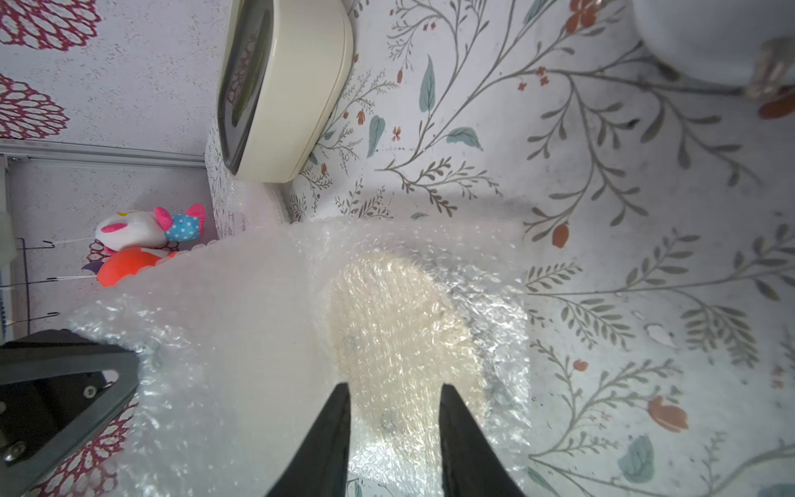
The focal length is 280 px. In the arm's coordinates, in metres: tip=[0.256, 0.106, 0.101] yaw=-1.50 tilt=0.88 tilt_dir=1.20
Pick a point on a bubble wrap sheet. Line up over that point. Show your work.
Bubble wrap sheet: at (385, 306)
Spot straight below the gripper: (518, 324)
Error right in the picture ~ -0.086 m
Error up in the picture ~ -0.007 m, after correcting for the viewing angle (in raw pixels, the point is above the landing spot)
Picture right, in the arm's axes = (cos(yaw), sin(yaw)) = (cos(-1.50), sin(-1.50)) = (0.071, -0.997)
Picture up, in the arm's axes = (-sin(yaw), cos(yaw)) = (0.997, 0.071)
Move = error right * picture right + error up * picture up = -0.086 * (0.071, -0.997) + (-0.007) * (0.997, 0.071) = (-0.013, 0.085) m
Target = tip + move = (0.256, 0.106) + (-0.013, 0.085) = (0.243, 0.191) m
Length of the move = sqrt((-0.013)**2 + 0.085**2) = 0.086 m
Already lined up (within 0.02 m)? 0.086 >= 0.02, so no
